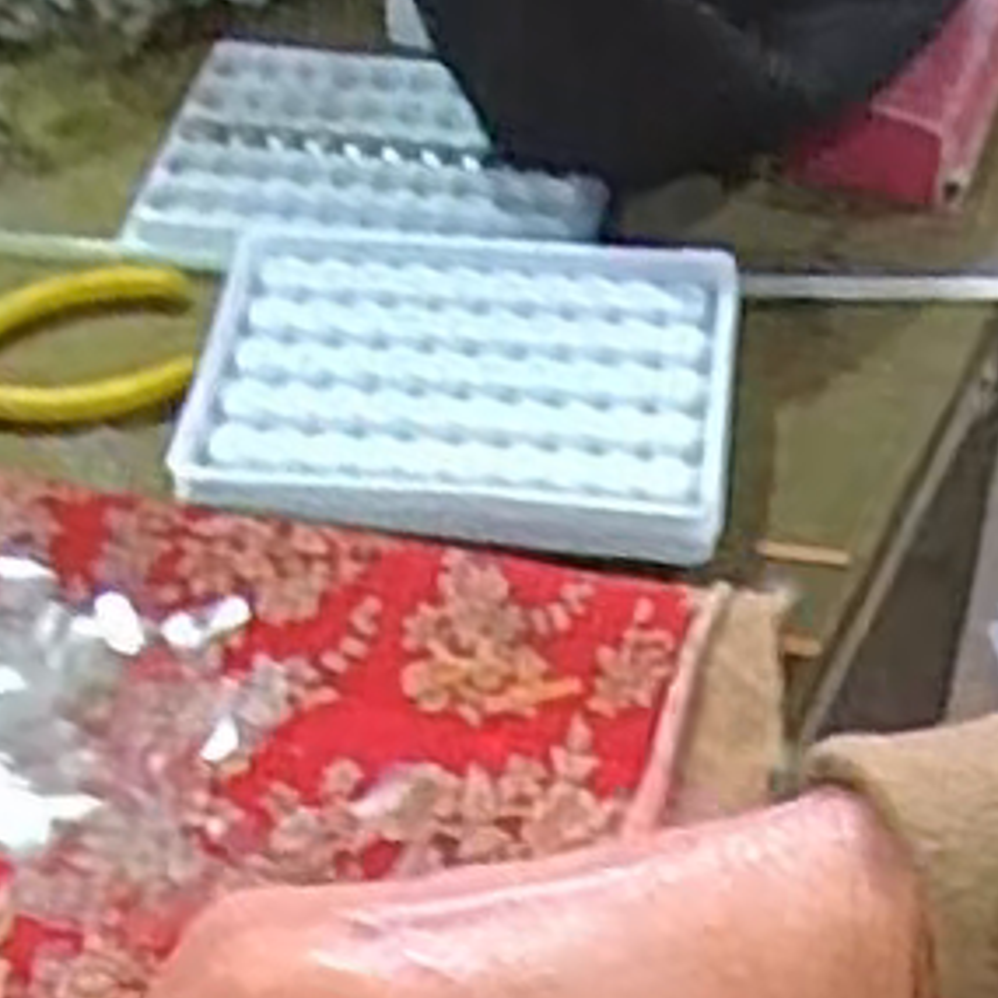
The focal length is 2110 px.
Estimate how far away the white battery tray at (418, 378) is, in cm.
52.4
